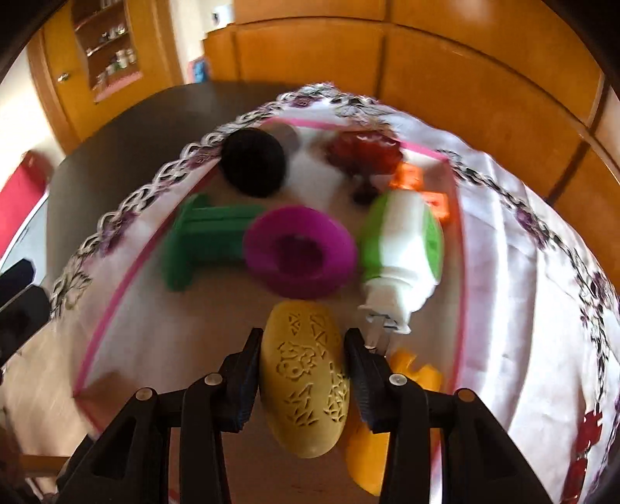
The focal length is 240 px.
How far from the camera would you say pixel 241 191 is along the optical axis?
0.187m

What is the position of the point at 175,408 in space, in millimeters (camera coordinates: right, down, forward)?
(-45, 48, 64)

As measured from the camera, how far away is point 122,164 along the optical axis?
0.875 ft

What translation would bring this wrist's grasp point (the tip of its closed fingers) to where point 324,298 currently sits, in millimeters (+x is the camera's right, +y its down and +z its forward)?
(10, -20, 12)

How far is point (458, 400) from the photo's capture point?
0.060 meters

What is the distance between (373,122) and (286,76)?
313 millimetres

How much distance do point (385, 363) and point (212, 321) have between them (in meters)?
0.101

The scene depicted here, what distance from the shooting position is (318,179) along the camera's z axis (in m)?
0.197

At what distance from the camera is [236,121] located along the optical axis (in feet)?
0.937

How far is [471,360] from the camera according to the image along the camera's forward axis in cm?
12.1

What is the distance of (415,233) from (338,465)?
0.125 meters

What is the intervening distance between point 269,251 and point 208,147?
0.215m

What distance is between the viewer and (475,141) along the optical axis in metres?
0.290

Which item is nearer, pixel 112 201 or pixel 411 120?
pixel 112 201

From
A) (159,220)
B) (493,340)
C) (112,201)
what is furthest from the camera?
(112,201)

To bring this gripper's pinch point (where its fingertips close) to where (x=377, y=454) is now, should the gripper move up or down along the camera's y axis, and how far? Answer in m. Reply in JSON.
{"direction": "down", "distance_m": 0.041}

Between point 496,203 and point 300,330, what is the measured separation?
0.262 meters

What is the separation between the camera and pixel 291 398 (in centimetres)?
8.4

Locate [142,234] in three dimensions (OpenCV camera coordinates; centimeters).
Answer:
(-14.7, -3.3, 17.8)

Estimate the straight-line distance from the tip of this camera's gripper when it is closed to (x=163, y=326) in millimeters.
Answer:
93

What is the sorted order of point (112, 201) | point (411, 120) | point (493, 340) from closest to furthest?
point (493, 340) → point (112, 201) → point (411, 120)

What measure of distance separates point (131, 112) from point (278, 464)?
871mm

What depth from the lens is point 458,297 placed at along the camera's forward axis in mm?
115

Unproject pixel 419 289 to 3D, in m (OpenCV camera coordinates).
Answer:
(0.054, 0.009, 0.103)

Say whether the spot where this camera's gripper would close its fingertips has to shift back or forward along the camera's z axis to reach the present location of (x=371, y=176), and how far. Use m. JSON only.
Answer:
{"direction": "forward", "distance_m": 0.043}

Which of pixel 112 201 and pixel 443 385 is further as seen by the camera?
pixel 112 201

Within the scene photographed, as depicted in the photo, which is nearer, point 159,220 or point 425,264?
point 425,264
